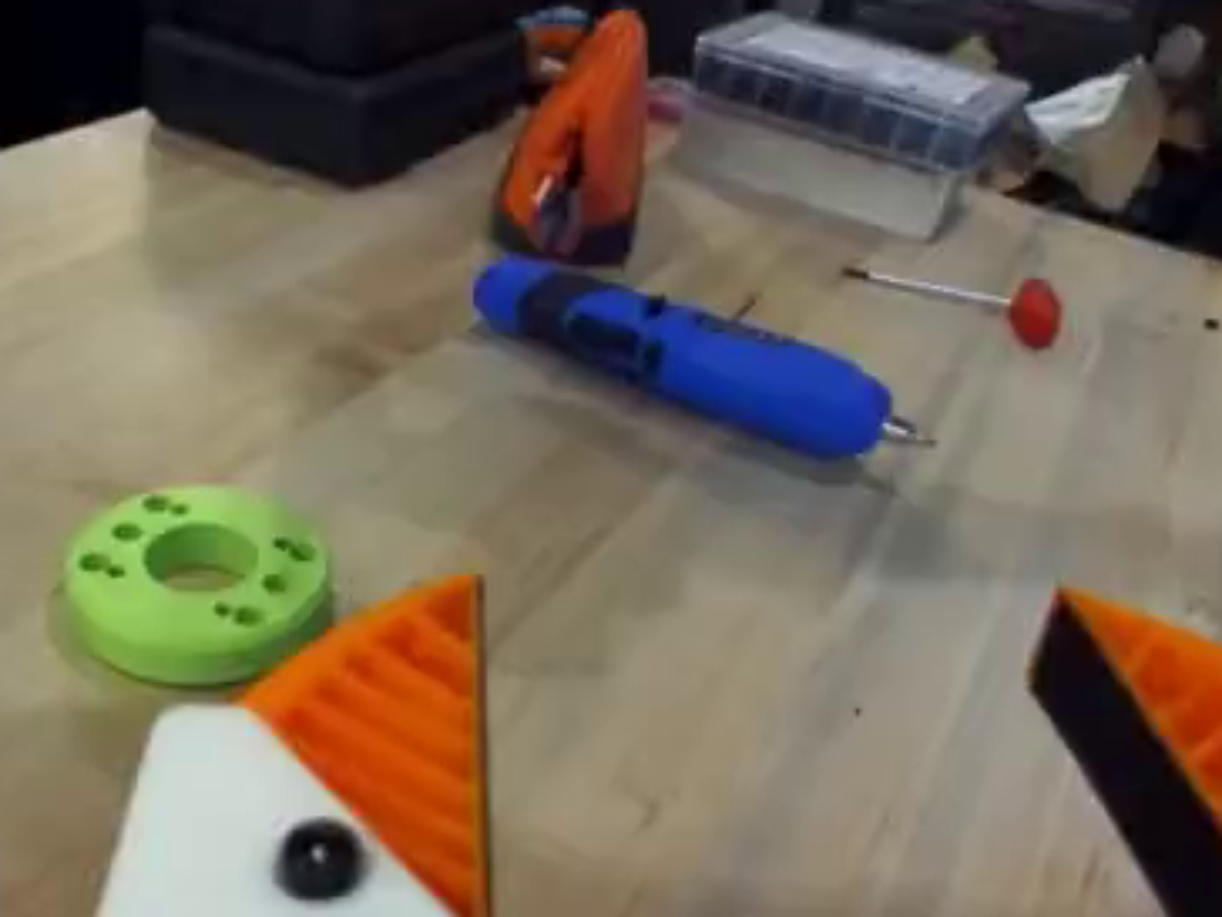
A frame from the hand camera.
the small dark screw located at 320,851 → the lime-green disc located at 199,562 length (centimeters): 32
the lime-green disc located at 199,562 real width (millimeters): 85
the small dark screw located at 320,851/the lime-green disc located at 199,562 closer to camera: small dark screw
